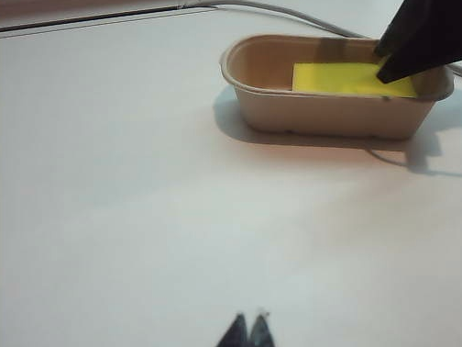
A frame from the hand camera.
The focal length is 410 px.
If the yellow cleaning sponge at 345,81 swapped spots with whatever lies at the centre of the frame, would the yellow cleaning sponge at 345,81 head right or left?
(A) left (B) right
A

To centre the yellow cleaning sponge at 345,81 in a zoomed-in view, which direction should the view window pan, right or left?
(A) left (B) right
B

